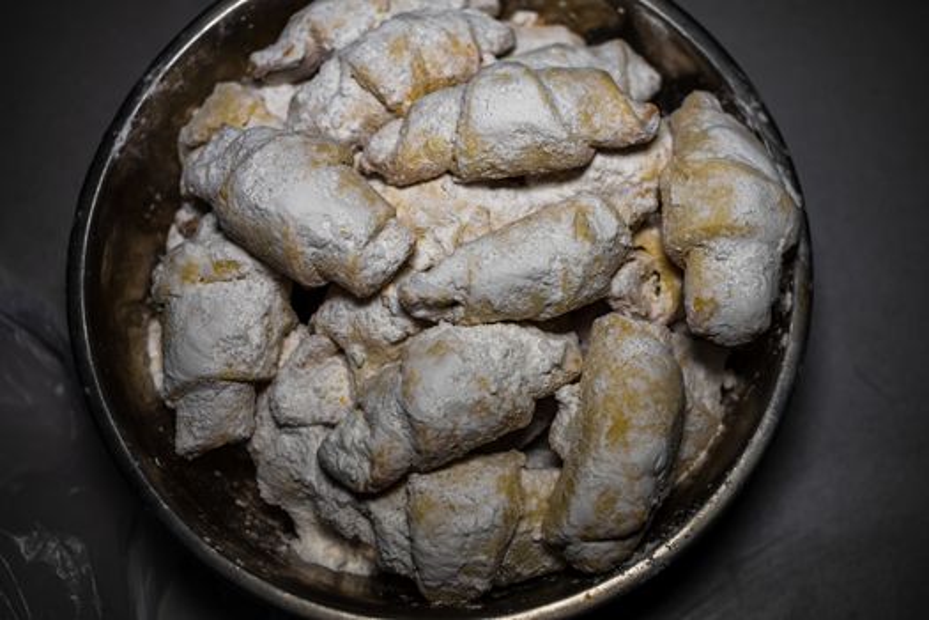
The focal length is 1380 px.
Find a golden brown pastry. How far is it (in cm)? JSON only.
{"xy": [510, 126], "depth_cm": 43.1}
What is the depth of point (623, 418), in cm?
41.8
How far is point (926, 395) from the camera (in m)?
0.57
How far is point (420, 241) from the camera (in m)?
0.45
